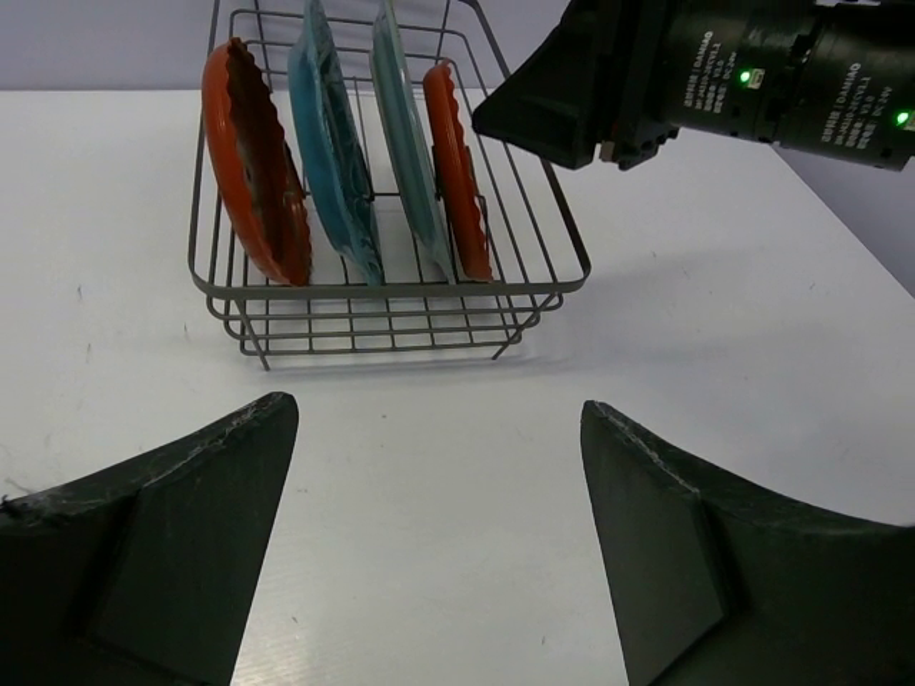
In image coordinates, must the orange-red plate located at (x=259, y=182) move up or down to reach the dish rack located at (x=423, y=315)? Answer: Down
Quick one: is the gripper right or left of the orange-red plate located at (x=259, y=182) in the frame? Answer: Right
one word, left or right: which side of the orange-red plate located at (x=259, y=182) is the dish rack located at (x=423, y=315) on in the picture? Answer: Right
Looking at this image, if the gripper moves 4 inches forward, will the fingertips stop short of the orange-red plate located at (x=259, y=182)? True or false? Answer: True
